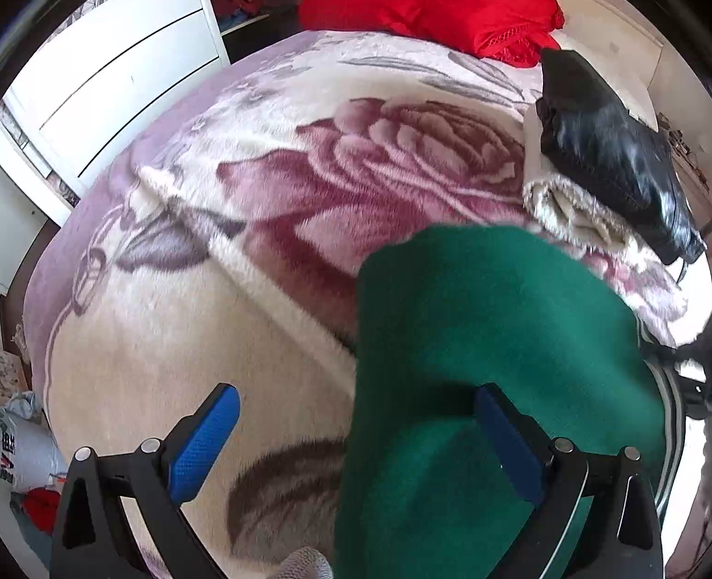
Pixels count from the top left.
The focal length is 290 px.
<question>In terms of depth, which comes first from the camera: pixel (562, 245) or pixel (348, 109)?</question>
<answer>pixel (562, 245)</answer>
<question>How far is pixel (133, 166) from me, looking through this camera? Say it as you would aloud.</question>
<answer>fifteen inches</answer>
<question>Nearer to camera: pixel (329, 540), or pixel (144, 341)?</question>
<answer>pixel (329, 540)</answer>
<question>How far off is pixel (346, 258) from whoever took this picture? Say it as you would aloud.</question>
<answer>ten inches</answer>
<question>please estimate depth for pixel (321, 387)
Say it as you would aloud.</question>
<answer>eight inches</answer>
